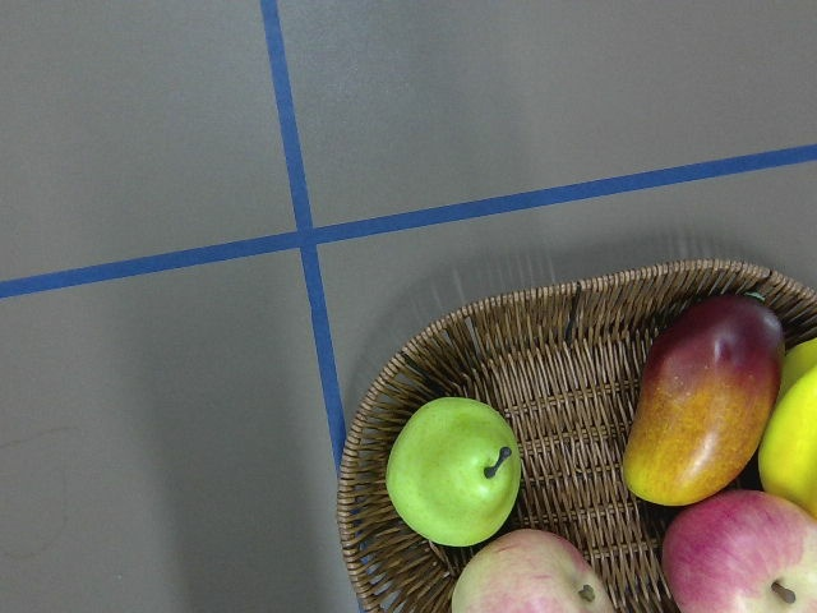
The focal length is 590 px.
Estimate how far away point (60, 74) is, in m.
0.363
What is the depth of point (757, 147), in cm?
36.6
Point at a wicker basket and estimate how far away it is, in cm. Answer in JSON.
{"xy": [554, 356], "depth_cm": 35.4}
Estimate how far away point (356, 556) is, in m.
0.318
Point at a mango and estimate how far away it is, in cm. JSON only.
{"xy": [710, 377], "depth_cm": 29.9}
